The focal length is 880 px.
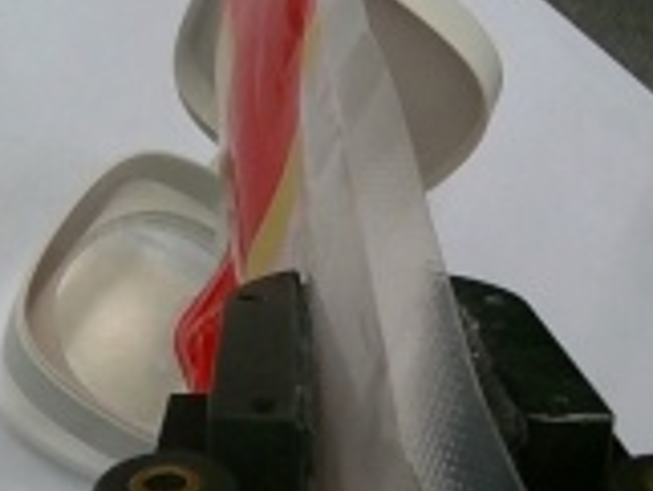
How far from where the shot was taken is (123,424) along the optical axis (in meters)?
0.212

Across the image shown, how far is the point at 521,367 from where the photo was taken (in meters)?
0.090

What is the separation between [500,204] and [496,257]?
0.088 feet

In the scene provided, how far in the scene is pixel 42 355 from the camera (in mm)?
211

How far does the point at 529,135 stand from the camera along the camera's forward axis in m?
0.437

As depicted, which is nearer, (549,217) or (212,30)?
(212,30)

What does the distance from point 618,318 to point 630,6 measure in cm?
118.4

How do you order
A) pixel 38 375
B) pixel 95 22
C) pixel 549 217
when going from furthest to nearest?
pixel 549 217 > pixel 95 22 > pixel 38 375

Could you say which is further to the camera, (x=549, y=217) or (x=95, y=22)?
(x=549, y=217)

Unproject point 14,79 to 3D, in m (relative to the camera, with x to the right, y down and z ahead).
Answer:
(-0.120, -0.064, 0.340)

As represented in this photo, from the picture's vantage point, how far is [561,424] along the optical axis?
8.1 centimetres

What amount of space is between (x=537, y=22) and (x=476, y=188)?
4.22 inches

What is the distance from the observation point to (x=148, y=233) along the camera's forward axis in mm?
290

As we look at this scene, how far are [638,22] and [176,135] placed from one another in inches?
50.73

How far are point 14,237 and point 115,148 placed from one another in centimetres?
5.5

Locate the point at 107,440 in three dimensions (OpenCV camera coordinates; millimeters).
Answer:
(-58, 51, 226)

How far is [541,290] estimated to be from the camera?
41.0cm

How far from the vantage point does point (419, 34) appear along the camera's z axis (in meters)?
0.195

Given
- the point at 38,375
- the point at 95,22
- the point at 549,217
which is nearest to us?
the point at 38,375

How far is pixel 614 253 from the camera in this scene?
0.436 metres

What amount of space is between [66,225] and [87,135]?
0.126m

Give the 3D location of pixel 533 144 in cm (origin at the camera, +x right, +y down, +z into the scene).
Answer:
(9.9, -4.8, 43.7)

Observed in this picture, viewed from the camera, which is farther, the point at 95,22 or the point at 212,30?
the point at 95,22
